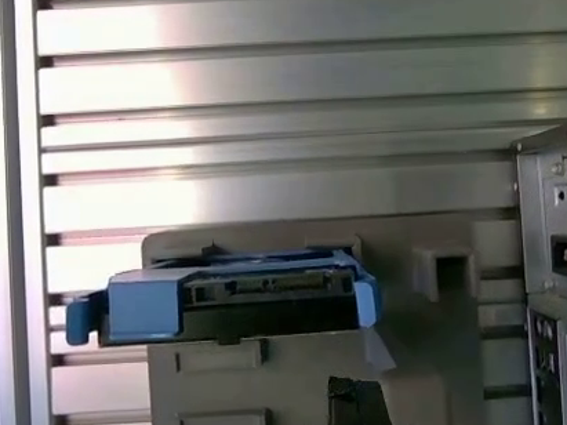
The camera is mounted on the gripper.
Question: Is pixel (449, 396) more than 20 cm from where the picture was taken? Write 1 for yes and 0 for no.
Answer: 1

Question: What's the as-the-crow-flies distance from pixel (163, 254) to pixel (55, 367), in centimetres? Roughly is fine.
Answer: I'd say 11 cm.

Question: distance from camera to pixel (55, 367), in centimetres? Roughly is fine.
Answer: 38 cm from the camera.

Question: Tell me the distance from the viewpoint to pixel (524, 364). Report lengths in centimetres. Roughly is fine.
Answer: 36 cm, roughly.

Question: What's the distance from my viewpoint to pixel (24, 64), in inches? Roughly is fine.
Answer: About 15 in.

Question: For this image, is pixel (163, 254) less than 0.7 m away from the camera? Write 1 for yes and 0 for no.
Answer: 1

